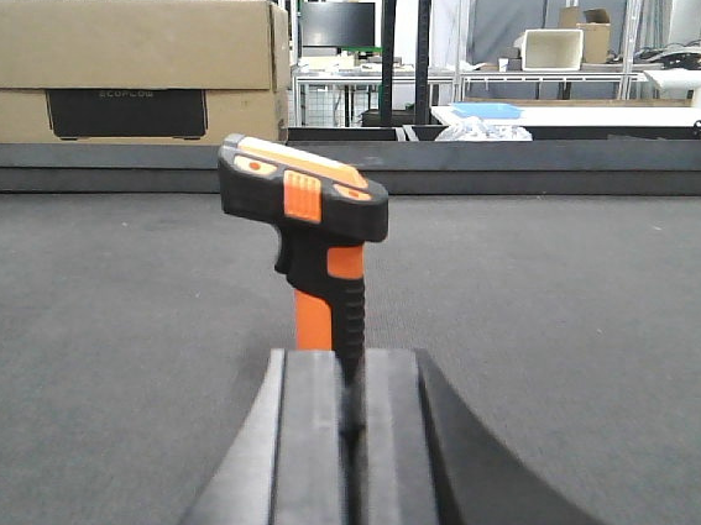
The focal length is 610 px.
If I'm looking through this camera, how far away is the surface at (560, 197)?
Approx. 955 mm
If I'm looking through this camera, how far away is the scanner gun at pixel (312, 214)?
Approx. 338 mm
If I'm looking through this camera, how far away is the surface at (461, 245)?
Approx. 739 mm
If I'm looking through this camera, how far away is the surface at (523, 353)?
Approx. 493 mm
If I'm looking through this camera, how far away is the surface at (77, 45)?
Approx. 918 mm
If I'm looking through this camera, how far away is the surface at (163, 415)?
Approx. 418 mm
